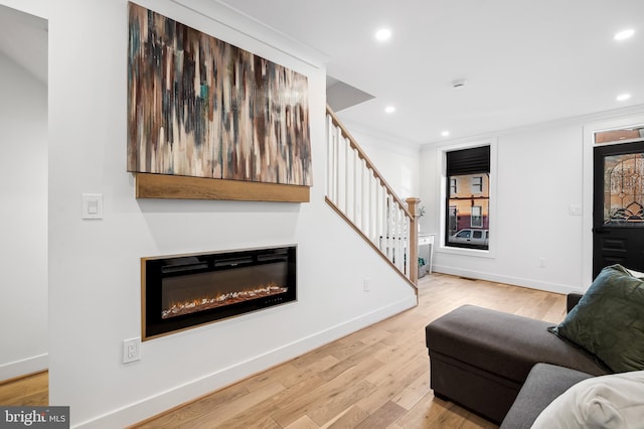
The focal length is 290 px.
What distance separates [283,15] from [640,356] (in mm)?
2759

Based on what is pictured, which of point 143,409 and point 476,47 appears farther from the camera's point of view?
point 476,47

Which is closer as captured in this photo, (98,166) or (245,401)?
(98,166)

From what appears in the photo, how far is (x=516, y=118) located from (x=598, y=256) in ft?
7.23

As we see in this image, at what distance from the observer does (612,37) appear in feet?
7.36

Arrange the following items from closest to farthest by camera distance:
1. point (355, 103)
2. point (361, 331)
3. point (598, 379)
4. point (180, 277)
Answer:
point (598, 379), point (180, 277), point (361, 331), point (355, 103)

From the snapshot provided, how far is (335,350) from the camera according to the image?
8.17 feet

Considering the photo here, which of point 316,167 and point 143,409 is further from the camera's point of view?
point 316,167

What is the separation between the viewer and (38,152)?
2.15 meters

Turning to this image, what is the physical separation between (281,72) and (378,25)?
81 cm

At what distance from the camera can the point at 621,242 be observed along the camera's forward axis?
3.72 meters

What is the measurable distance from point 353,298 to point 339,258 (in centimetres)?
47

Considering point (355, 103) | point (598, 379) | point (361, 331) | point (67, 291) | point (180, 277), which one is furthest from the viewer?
point (355, 103)

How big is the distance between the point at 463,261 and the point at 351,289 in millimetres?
3367

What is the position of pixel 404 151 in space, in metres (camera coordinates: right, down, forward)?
(1.58, -1.21, 5.48)

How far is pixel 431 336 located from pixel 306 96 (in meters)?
2.06

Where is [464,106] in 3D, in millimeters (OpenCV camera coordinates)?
(1860, -1413, 3725)

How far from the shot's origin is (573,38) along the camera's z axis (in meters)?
2.25

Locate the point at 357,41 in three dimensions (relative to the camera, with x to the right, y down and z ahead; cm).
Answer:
(30, -143, 236)

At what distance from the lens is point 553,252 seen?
169 inches

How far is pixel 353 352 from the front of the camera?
246 cm

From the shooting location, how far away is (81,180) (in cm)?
149

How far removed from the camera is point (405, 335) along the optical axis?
280 cm
